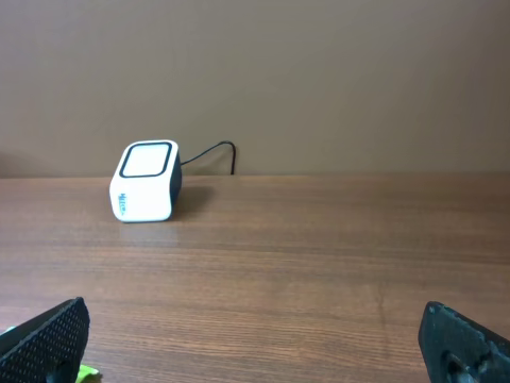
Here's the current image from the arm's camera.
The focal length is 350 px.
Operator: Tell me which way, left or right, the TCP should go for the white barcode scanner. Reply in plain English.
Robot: Relative to my fingers, the white barcode scanner is on my left.
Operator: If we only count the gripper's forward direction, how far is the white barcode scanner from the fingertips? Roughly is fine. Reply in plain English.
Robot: The along-axis distance from the fingertips to the white barcode scanner works out to 39 cm.
